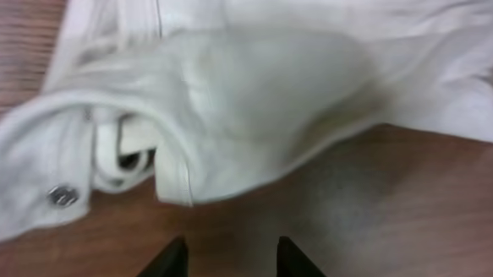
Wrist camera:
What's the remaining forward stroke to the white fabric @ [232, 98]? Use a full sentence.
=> Ignoring sideways offset, the white fabric @ [232, 98] is ahead of the fingertips along the gripper's pointing direction by 6.2cm.
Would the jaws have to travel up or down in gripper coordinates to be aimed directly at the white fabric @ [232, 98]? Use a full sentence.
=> To aim directly at the white fabric @ [232, 98], the end effector must shift, in its own frame, up.
